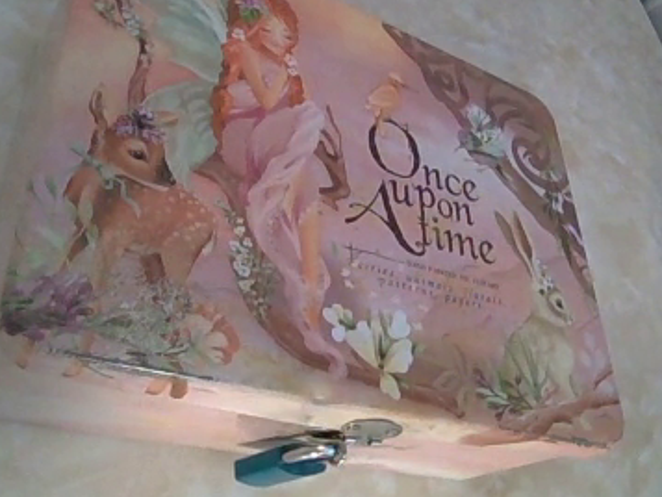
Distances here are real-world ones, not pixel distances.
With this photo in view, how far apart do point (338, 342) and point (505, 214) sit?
0.12 meters

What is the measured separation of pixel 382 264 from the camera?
10.47 inches

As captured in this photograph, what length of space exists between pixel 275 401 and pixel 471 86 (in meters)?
0.19

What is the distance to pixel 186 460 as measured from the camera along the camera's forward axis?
0.29 meters

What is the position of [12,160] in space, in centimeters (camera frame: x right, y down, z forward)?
(-12.8, -3.5, 28.7)

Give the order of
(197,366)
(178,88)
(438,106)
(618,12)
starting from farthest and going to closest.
(618,12)
(438,106)
(178,88)
(197,366)

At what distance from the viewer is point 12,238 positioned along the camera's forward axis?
0.19 m

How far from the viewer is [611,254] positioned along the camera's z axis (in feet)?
1.69

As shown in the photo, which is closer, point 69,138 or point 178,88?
point 69,138

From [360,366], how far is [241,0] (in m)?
0.14

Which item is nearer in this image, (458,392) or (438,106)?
(458,392)

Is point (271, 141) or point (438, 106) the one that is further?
point (438, 106)

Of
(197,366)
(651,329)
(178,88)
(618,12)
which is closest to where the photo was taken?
(197,366)

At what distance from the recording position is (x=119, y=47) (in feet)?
0.77

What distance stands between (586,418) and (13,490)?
211 millimetres

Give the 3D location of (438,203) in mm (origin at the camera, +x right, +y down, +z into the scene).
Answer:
(43, -19, 297)

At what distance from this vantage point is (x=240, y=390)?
0.21 m

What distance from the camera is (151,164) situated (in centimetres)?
22.4

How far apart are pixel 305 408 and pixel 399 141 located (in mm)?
122

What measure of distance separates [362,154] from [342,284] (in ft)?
0.19

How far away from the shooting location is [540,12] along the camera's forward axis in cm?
60.9

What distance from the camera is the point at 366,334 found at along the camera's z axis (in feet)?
0.81

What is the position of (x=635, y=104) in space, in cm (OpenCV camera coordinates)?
(26.8, -12.7, 64.0)
